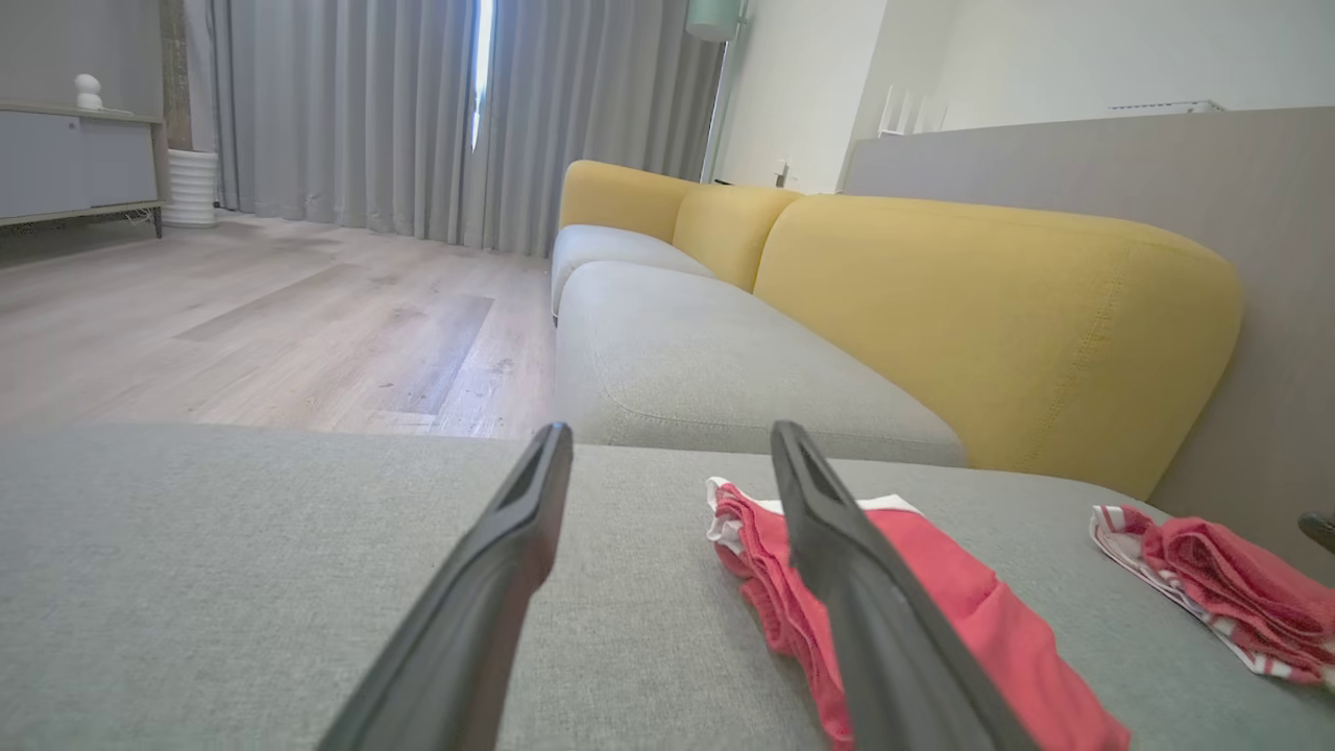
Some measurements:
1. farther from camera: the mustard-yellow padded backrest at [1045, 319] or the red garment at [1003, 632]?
The mustard-yellow padded backrest
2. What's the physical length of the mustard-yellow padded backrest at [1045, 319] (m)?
About 1.094 m
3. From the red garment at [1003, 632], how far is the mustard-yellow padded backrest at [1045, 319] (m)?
About 0.628 m
